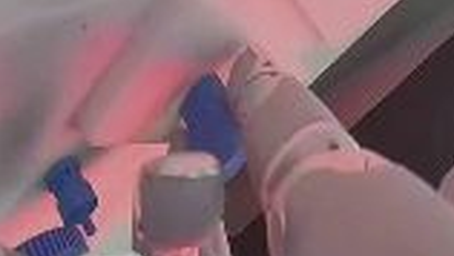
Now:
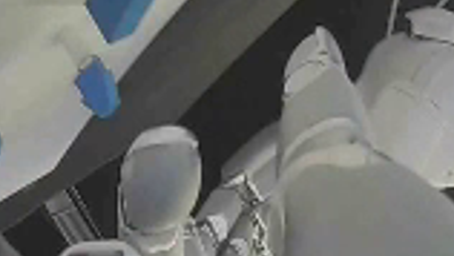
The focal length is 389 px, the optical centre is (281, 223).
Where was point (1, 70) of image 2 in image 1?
[102, 200]
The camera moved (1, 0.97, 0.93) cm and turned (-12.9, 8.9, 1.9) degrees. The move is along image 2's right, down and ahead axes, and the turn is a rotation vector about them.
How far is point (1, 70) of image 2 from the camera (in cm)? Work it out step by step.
Match in image 1: (102, 200)
Lens distortion: too large to triangulate
Depth ≈ 13.7 cm
